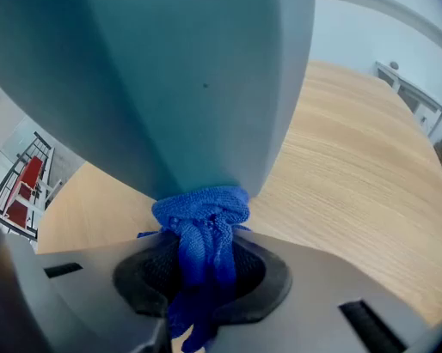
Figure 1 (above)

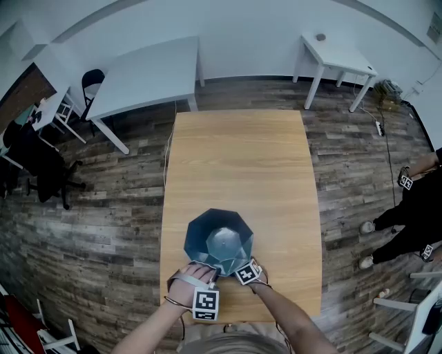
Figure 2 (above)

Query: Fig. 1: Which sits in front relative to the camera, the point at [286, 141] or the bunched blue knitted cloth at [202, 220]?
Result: the bunched blue knitted cloth at [202, 220]
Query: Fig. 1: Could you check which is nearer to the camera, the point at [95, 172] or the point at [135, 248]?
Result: the point at [135, 248]
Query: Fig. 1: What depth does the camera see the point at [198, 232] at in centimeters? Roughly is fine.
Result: 7cm
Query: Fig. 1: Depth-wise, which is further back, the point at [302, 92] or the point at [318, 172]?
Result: the point at [302, 92]
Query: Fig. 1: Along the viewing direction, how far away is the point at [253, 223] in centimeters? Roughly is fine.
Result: 14cm
